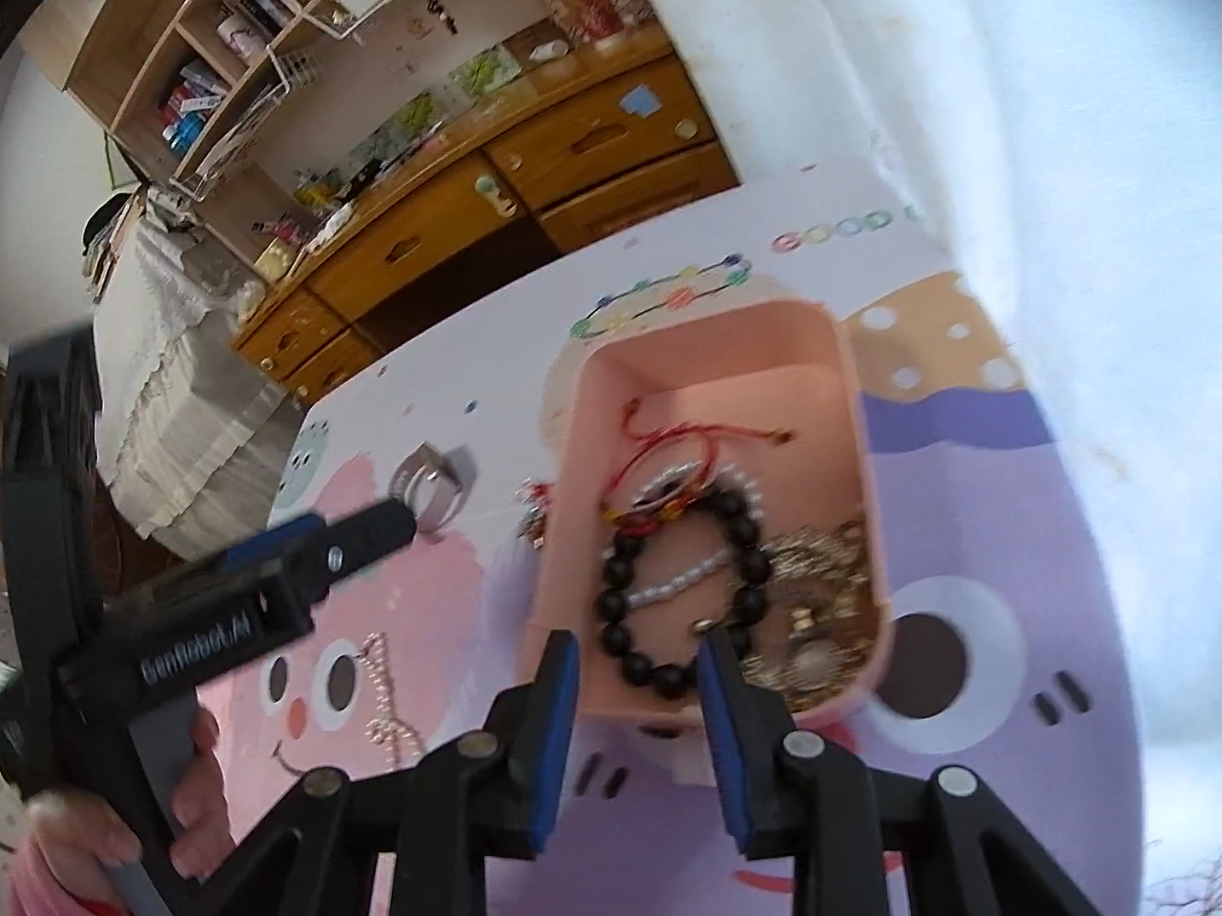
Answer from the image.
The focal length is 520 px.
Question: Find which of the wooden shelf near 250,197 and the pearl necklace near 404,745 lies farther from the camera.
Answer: The wooden shelf.

